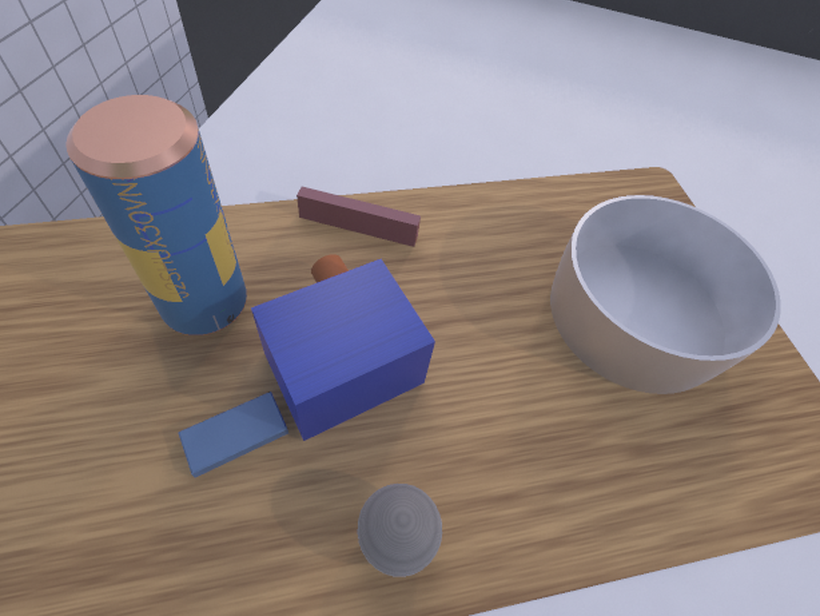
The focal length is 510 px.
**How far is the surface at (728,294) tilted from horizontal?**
85 deg.

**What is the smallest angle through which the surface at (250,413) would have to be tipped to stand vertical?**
90 deg.

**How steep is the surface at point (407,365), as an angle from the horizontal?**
90 deg.

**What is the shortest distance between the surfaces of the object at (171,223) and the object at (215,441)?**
5.3 cm.

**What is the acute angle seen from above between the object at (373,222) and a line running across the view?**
15 deg.

